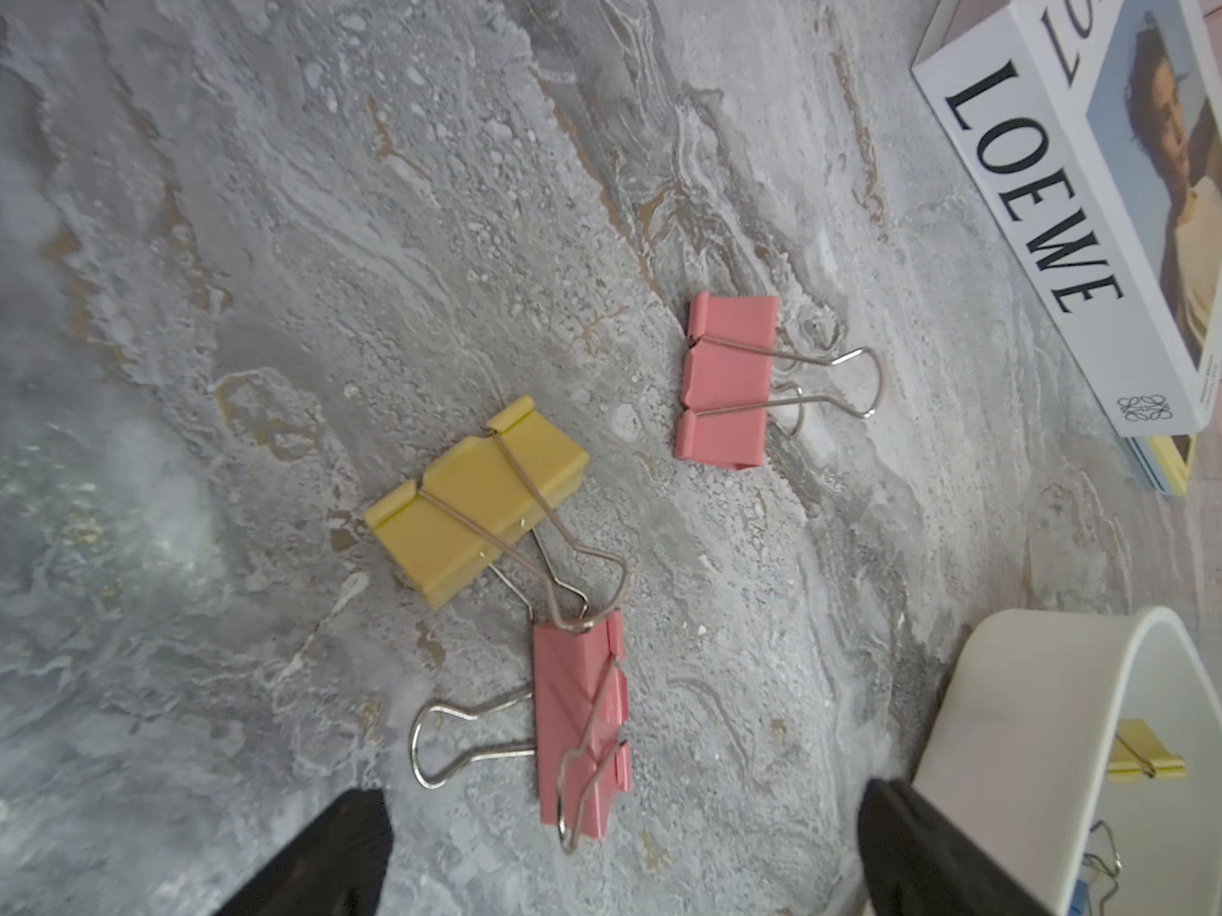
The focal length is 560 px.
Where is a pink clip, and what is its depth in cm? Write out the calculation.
Location: (723, 373)
Opposite edges: (718, 465), (734, 298)
Span in pixels = √((734 - 718)² + (465 - 298)²) = 168 px
Physical span ≈ 5.0 cm
Depth = focal length × physical span / span in pixels = 560 × 5.0 / 168 = 16.7 cm
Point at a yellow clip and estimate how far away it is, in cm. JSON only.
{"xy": [431, 542], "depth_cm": 12.6}
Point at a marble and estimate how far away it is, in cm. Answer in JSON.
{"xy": [237, 224], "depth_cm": 12.1}
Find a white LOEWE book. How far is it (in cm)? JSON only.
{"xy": [1065, 73], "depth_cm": 23.2}
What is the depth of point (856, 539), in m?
0.224
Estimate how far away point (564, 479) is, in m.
0.138
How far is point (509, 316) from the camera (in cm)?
15.1
